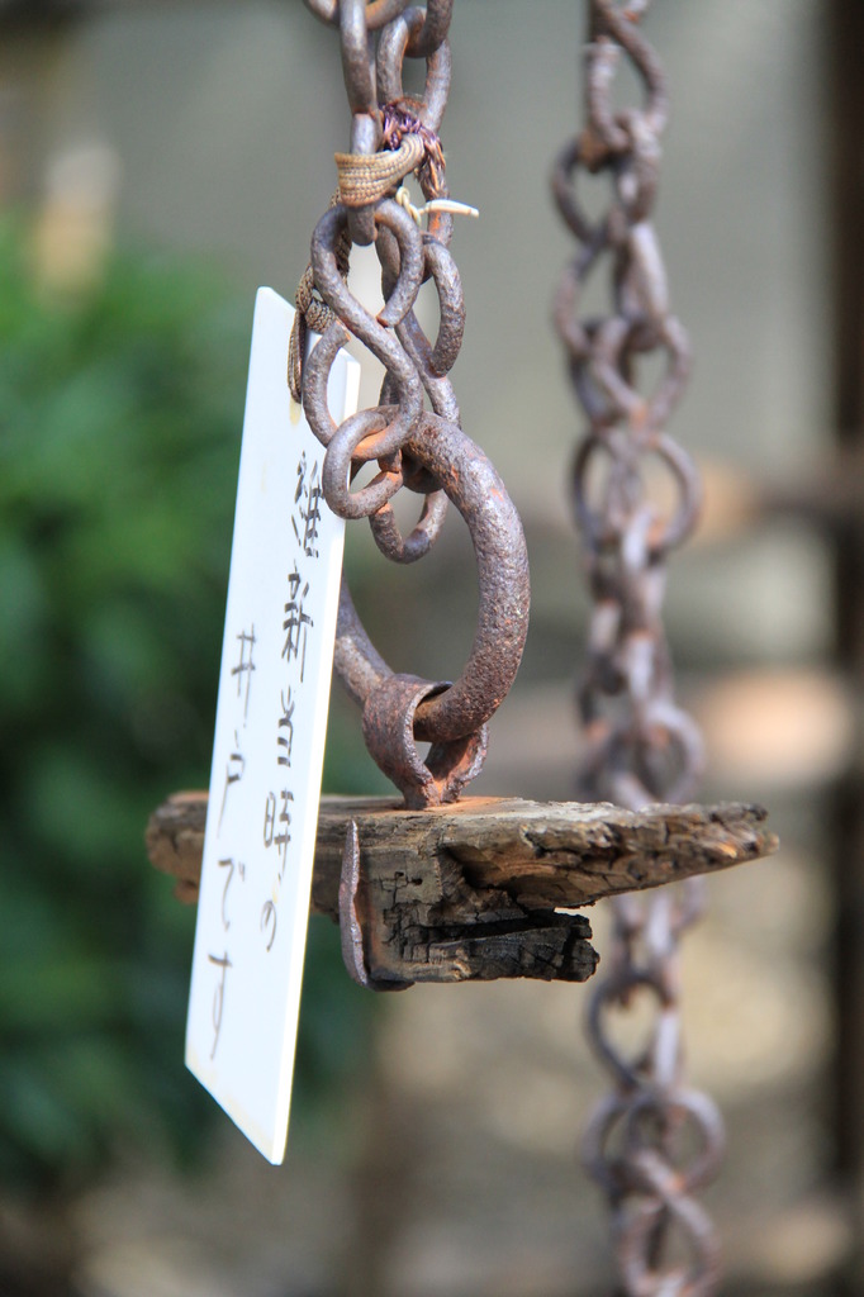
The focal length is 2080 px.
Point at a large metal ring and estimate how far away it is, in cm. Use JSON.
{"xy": [493, 592], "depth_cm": 53.6}
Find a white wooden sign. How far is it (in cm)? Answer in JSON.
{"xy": [270, 749], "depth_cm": 57.7}
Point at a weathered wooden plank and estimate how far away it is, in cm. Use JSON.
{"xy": [484, 875], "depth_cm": 52.7}
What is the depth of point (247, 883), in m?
0.586
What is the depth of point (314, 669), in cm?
55.2
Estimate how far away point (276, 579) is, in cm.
58.2
